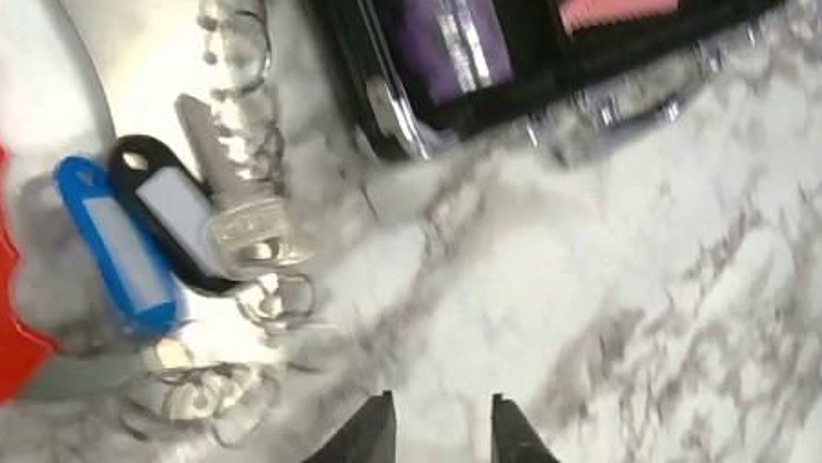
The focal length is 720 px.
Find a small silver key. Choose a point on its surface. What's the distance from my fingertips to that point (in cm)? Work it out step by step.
Where the fingertips would meet: pixel (442, 416), depth: about 14.9 cm
Small silver key: pixel (252, 236), depth: about 21.5 cm
Forward = object depth - fingertip depth = 21.5 - 14.9 = 6.6 cm
Right of the fingertips: about -6.0 cm
Down from the fingertips: about -4.6 cm
Straight-line distance = sqrt(forward^2 + right^2 + down^2) = sqrt(6.6^2 + (-6.0)^2 + (-4.6)^2) = 10.0 cm
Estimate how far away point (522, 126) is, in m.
0.25
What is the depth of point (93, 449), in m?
0.19
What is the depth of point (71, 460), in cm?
18.6
